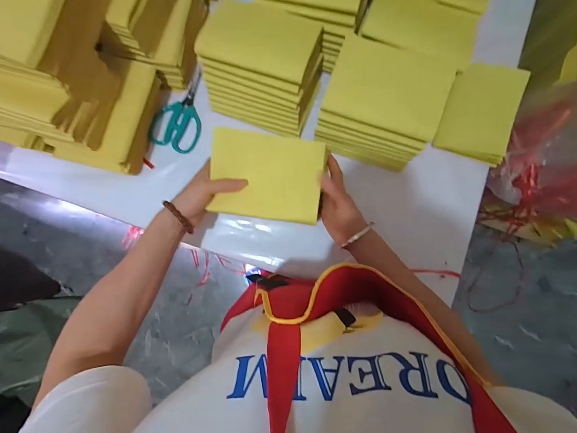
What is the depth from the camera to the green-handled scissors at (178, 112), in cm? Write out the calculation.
Opposite edges: (199, 67), (171, 148)
Real size across the view ≈ 15.0 cm
Apparent size = √((199 - 171)² + (148 - 67)²) = 86 px
Focal length ≈ 280 px
Distance = focal length × real size / apparent size = 280 × 15.0 / 86 = 48.8 cm
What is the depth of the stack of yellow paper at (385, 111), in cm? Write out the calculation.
Opposite edges: (402, 49), (364, 162)
Real size across the view ≈ 18.2 cm
Apparent size = √((402 - 364)² + (162 - 49)²) = 119 px
Distance = focal length × real size / apparent size = 280 × 18.2 / 119 = 42.8 cm
